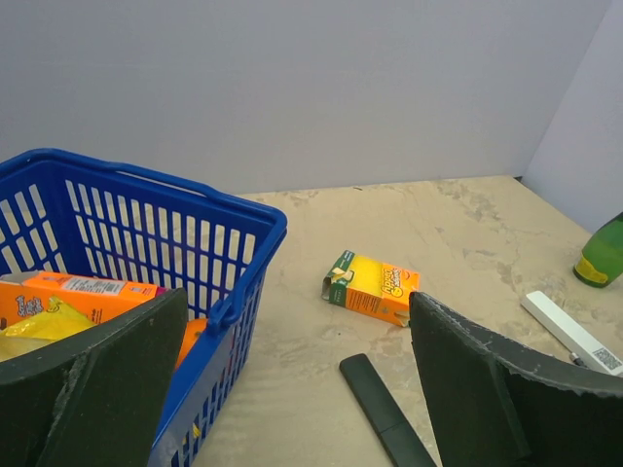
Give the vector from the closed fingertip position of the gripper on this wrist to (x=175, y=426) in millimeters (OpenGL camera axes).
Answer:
(-78, -90, -79)

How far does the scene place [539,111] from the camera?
874mm

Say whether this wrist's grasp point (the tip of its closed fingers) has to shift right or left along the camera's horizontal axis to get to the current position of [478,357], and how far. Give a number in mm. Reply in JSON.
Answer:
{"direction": "right", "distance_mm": 45}

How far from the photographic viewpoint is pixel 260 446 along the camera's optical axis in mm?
384

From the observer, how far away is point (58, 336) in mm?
274

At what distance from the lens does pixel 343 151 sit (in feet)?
2.520

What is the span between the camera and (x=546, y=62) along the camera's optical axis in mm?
795

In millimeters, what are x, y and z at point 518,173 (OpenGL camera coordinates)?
(524, 165, -984)

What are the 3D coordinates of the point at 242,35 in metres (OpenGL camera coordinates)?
(-0.115, 0.310, -0.579)

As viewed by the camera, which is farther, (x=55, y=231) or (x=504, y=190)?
(x=504, y=190)

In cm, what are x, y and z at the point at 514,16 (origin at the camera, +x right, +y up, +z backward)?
(37.0, 41.5, -70.5)

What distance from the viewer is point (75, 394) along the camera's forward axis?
79 mm

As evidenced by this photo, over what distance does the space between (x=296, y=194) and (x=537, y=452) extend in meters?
0.724

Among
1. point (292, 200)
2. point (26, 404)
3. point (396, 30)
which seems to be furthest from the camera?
point (292, 200)

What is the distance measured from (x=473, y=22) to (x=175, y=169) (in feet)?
1.983

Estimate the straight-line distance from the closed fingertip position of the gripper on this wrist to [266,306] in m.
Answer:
0.394

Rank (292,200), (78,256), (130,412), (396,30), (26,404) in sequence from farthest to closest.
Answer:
(292,200)
(396,30)
(78,256)
(130,412)
(26,404)

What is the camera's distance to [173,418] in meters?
0.214

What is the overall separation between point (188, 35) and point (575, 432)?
640 mm

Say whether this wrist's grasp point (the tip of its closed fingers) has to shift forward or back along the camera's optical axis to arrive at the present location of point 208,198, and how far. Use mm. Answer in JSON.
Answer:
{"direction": "forward", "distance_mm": 222}

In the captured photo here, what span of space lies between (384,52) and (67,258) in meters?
0.589

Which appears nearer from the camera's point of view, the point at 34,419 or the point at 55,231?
the point at 34,419

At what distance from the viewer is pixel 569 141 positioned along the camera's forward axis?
86.4 centimetres

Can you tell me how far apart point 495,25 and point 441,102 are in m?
0.162

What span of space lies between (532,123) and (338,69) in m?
0.529

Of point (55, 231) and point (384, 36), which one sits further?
point (384, 36)

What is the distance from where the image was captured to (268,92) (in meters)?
0.647
